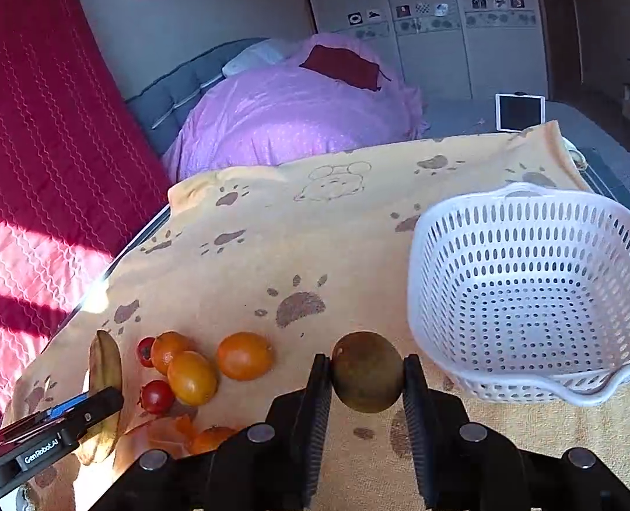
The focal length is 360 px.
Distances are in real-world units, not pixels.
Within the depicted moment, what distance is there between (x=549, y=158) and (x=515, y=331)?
305 millimetres

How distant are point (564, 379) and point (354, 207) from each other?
1.073 feet

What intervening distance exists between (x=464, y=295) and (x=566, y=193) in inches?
4.53

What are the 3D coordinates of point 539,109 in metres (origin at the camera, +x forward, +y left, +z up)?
(1.133, -0.863, 0.599)

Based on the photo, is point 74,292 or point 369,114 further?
point 369,114

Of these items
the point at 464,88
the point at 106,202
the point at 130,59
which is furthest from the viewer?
the point at 464,88

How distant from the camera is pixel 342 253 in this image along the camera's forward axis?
0.36 m

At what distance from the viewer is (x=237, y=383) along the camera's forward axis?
0.27m

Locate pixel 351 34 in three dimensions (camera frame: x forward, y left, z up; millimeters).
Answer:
(3294, -308, 2366)

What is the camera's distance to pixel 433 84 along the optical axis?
3303 millimetres

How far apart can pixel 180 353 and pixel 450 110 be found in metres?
2.31

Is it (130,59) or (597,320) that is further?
(130,59)

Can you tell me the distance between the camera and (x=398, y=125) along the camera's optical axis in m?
1.49

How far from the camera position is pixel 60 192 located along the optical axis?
2.926 feet

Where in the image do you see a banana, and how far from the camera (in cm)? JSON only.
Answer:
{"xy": [105, 361], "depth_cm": 24.1}

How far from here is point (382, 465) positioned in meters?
0.18

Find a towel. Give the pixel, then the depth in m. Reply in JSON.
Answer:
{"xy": [345, 256], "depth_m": 0.353}

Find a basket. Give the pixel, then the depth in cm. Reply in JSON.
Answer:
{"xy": [546, 297], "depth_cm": 23.5}

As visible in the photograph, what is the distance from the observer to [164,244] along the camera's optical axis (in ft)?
1.70

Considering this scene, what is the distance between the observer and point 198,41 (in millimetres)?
1914
